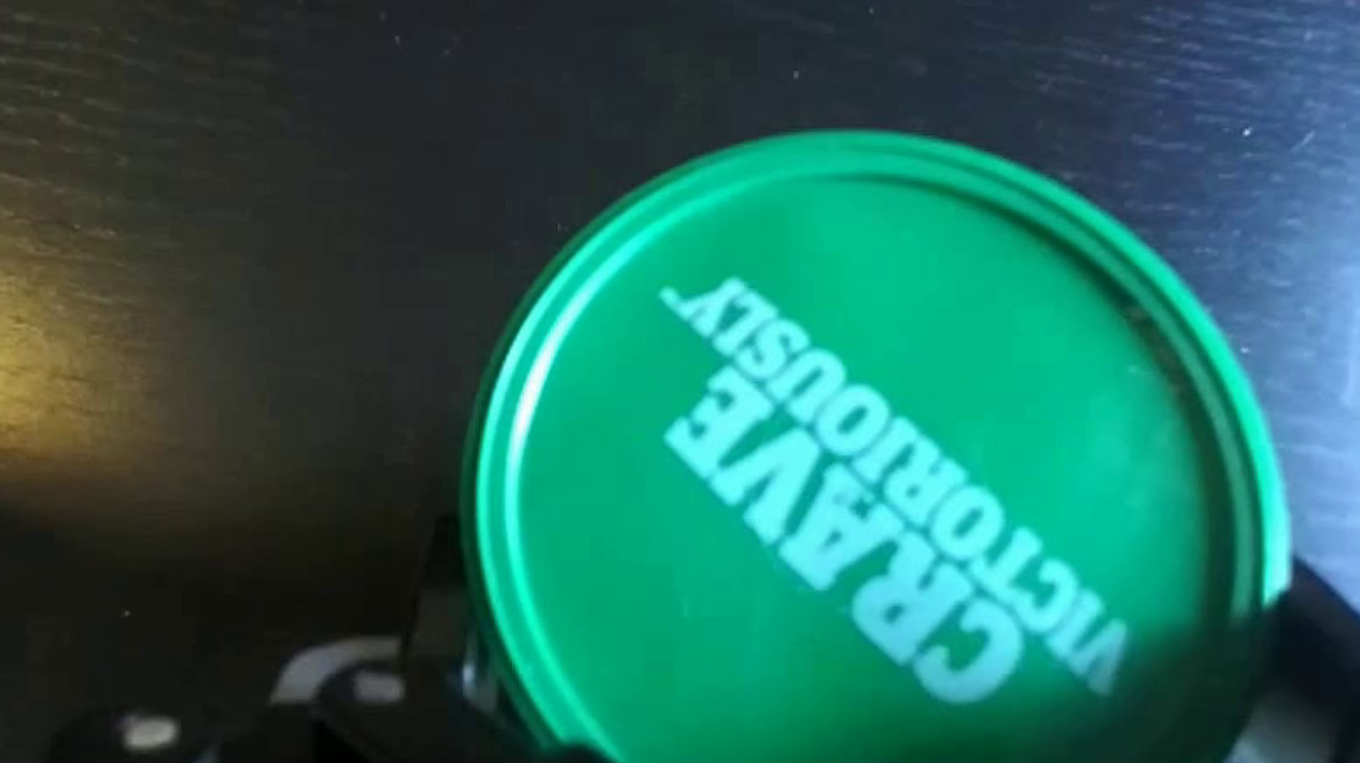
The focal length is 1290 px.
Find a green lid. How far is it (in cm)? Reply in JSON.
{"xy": [875, 500], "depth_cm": 14.6}
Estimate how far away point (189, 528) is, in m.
0.263
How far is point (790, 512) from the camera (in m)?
0.145
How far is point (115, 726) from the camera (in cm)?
10.7
